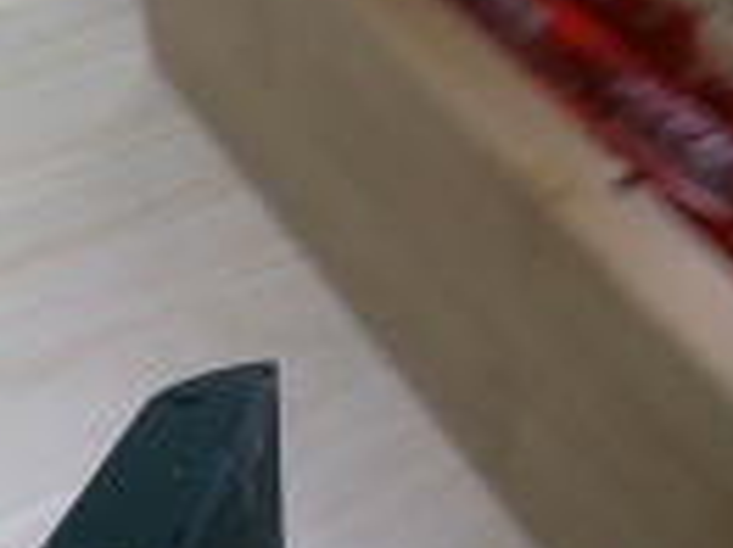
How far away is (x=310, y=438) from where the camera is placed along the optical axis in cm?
22.1

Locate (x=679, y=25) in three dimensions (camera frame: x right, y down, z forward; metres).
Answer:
(0.045, -0.035, 0.174)

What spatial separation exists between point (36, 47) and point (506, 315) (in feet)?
0.548

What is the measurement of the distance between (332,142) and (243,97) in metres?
0.040

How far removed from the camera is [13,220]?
261 millimetres

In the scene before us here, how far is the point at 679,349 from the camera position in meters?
0.139

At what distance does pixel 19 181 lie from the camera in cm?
26.9

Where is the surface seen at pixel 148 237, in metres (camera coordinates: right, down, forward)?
(-0.044, -0.007, 0.256)

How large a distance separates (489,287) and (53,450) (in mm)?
90

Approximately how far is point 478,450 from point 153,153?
10.9cm

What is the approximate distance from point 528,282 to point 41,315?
0.372ft

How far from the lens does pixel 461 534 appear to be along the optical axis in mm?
206

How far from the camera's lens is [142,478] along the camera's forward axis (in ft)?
0.266

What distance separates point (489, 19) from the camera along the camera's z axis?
0.195 metres

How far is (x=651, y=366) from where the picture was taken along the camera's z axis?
14.7 centimetres

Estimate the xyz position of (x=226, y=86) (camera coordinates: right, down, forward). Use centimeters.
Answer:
(-2.8, -3.7, 25.4)

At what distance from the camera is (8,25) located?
308 millimetres

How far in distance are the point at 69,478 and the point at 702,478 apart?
118 millimetres
